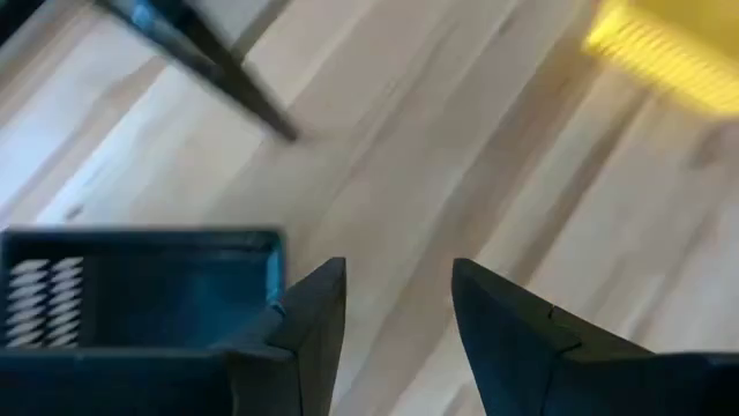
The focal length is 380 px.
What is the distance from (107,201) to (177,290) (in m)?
0.080

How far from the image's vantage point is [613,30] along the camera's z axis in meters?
0.271

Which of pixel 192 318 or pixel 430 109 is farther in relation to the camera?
pixel 430 109

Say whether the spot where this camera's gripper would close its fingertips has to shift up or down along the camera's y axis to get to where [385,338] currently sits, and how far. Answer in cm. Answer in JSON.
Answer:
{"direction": "down", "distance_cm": 7.2}

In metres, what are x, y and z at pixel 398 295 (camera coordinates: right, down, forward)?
(0.019, 0.061, 0.273)

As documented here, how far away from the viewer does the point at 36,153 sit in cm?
25.8

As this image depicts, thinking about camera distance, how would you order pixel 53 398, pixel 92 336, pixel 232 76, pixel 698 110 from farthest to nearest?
1. pixel 698 110
2. pixel 92 336
3. pixel 232 76
4. pixel 53 398

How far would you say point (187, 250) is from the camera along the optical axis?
0.251 metres

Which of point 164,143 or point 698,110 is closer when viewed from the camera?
point 164,143

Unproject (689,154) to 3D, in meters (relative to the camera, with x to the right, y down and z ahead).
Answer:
(0.261, -0.047, 0.304)

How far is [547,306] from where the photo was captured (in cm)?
7.5

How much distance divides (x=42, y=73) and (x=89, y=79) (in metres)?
0.032

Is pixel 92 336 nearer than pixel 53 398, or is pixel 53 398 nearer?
pixel 53 398

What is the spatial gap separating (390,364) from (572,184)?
196 millimetres

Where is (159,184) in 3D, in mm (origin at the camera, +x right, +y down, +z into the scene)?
(-151, -19, 264)

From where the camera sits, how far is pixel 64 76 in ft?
0.865

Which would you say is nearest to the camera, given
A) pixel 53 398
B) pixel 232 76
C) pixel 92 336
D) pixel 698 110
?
pixel 53 398

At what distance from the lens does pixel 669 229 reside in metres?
0.297

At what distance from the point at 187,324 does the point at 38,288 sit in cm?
9.2

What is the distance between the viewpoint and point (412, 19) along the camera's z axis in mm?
292

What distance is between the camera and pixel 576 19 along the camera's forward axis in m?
0.304

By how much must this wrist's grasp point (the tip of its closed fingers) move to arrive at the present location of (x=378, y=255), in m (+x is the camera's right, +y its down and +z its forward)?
(-0.006, 0.013, 0.164)

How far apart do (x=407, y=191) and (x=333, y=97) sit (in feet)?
0.293

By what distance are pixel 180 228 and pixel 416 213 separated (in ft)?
0.555

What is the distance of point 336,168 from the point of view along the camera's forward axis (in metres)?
0.276

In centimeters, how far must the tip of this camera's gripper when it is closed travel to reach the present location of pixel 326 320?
4.1

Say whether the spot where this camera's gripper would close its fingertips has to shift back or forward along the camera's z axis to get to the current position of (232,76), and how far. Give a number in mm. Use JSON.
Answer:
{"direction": "forward", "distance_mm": 26}
